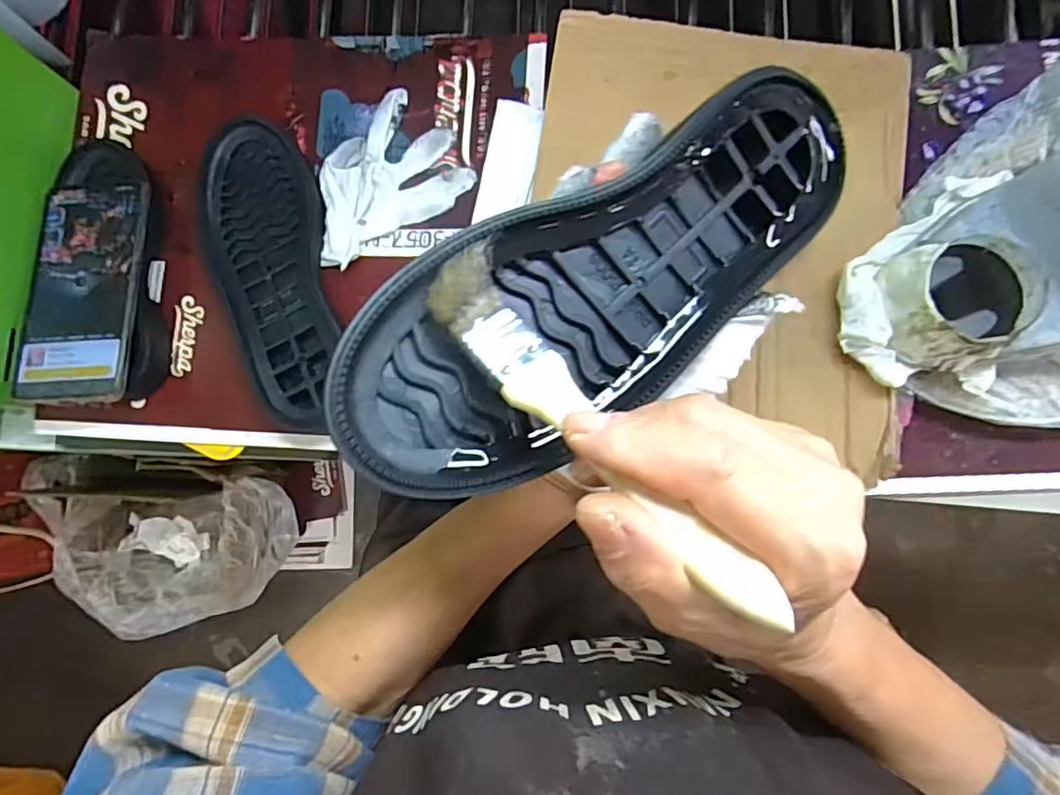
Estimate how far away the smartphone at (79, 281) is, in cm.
42.7
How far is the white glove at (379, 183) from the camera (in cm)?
45.5
